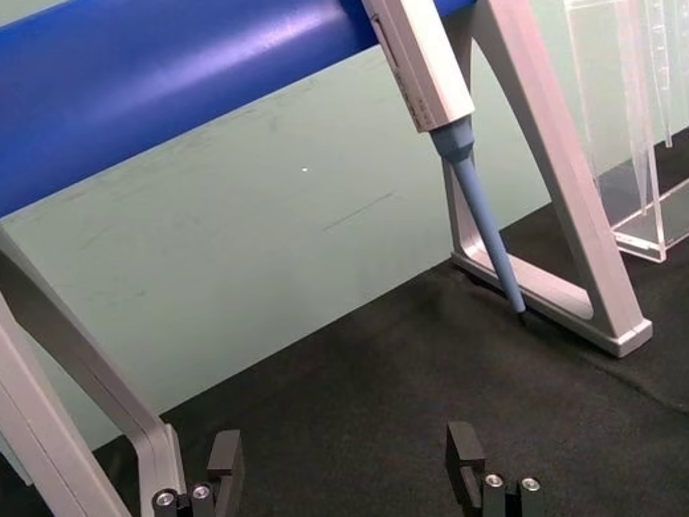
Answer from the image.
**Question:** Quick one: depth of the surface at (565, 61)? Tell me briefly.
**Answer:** Maybe 0.78 m.

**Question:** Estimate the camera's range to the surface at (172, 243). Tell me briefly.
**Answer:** It's roughly 0.68 m from the lens.

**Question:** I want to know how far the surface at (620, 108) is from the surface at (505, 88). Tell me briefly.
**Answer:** They're about 0.12 m apart.

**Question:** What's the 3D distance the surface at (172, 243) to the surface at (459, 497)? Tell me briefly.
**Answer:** Somewhere around 0.59 m.

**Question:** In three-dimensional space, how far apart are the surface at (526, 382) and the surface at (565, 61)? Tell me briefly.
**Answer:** My estimate is 0.63 m.

